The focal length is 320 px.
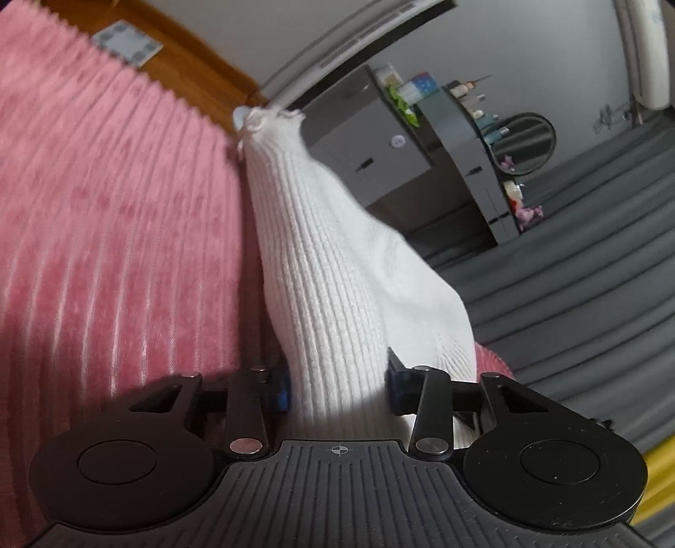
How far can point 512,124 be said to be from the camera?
1.254 metres

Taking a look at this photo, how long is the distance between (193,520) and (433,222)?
6.673 feet

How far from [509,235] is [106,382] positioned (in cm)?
177.4

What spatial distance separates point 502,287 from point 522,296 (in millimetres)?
130

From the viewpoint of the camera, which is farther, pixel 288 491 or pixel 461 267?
pixel 461 267

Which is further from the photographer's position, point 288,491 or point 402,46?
point 402,46

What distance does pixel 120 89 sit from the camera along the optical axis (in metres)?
0.123

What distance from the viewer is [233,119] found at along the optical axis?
3.414 feet

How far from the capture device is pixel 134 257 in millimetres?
112

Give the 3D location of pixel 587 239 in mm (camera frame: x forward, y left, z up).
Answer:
(1320, -1363, 222)

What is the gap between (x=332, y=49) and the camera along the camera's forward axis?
1.128 metres

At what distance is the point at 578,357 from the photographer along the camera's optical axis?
1.231 m

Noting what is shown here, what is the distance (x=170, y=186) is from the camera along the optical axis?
0.139 m

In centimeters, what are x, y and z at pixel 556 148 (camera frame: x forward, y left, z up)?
(135.7, -123.4, 74.4)

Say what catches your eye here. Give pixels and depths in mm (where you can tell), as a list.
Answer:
- white ribbed sock (338, 270)
- pink ribbed blanket (110, 219): 106 mm

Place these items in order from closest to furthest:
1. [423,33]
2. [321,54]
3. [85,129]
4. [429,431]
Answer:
[429,431] < [85,129] < [423,33] < [321,54]

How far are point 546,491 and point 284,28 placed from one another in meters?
1.533

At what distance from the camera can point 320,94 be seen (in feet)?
3.852
